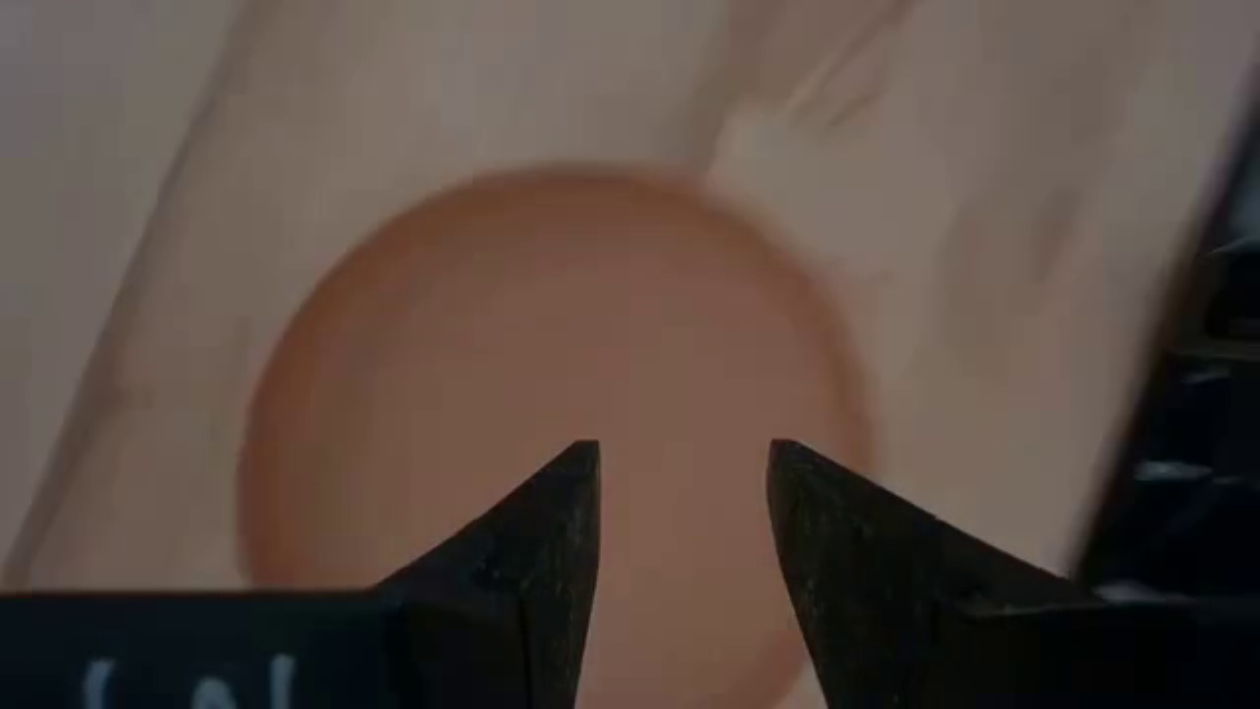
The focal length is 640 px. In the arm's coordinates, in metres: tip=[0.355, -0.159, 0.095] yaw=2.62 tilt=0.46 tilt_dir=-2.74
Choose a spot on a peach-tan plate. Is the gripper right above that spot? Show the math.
Peach-tan plate: pixel (552, 394)
Going straight down, the gripper lands at: (577, 422)
Offset right in the image ≈ -0.009 m
Offset up in the image ≈ 0.009 m
Image right, in the arm's axes = (cos(yaw), sin(yaw)) = (cos(2.62), sin(2.62)) = (-0.867, 0.498)
Image up, in the arm's axes = (-sin(yaw), cos(yaw)) = (-0.498, -0.867)
Move = offset right · image right + offset up · image up = -0.009 · (-0.867, 0.498) + 0.009 · (-0.498, -0.867) = (0.003, -0.012) m
Goal = tip + move = (0.355, -0.159) + (0.003, -0.012) = (0.358, -0.171) m
Distance to move = √(0.003² + (-0.012)²) = 0.012 m
Lined up (within 0.02 m)? 0.012 < 0.02, so yes
